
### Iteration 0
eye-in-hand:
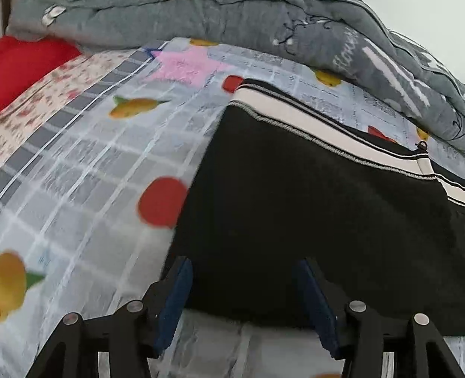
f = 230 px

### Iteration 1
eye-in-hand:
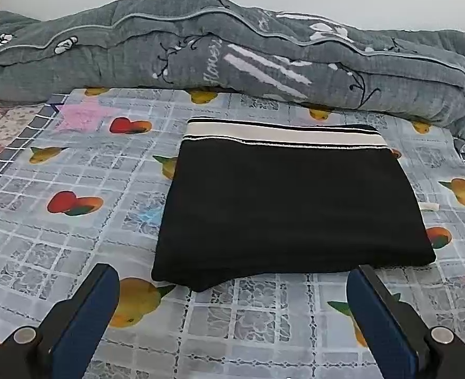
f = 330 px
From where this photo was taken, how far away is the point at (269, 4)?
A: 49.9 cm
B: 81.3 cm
B

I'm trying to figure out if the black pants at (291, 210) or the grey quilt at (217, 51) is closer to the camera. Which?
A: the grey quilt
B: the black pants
B

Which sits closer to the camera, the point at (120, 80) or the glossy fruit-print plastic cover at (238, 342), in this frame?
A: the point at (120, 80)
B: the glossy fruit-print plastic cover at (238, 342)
B

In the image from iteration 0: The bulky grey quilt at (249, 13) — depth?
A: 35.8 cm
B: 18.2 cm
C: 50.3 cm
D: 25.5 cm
A

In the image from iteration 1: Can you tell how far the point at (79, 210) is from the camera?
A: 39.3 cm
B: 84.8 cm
A

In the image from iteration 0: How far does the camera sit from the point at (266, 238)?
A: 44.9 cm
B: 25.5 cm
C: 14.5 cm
C

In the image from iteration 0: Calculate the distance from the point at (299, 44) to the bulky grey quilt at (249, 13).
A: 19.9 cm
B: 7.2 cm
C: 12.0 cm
C

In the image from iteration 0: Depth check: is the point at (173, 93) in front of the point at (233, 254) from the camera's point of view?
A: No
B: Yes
A

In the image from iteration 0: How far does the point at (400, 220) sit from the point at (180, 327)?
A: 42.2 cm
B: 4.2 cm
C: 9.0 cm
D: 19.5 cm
D

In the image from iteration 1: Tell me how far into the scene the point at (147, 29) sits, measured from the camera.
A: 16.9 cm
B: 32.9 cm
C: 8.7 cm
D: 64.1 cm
D

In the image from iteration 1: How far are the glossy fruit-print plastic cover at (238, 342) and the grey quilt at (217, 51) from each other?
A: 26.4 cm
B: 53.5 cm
B

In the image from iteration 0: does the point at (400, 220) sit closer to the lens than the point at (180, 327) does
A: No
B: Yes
A

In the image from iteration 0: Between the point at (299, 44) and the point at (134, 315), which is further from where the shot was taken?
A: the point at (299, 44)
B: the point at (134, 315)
A

